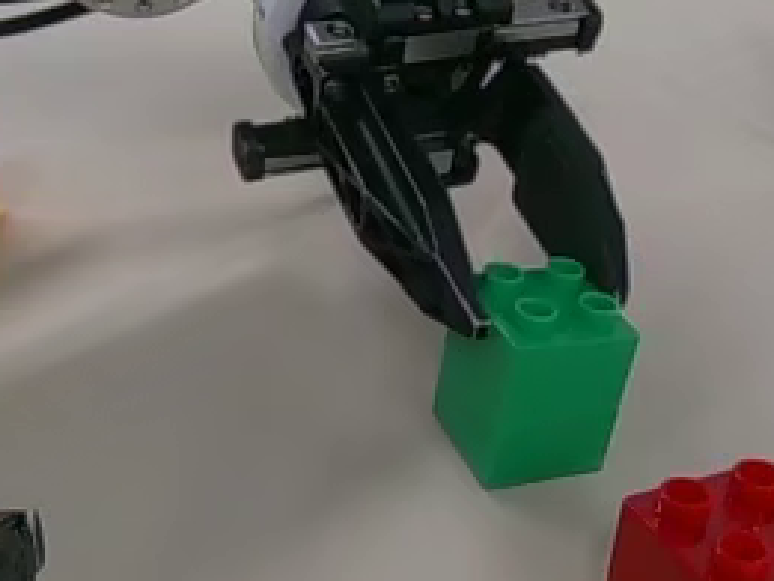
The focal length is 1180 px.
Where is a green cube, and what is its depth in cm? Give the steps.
Position in the image: (531, 394)
Edges: (506, 485), (562, 259)
Span in pixels = √((562 - 506)² + (485 - 259)²) = 233 px
Actual span ≈ 5.3 cm
Depth = focal length · actual span / span in pixels = 1180 · 5.3 / 233 = 26.8 cm
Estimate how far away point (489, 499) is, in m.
0.263
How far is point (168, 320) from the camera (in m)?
0.323
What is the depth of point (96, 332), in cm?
31.7
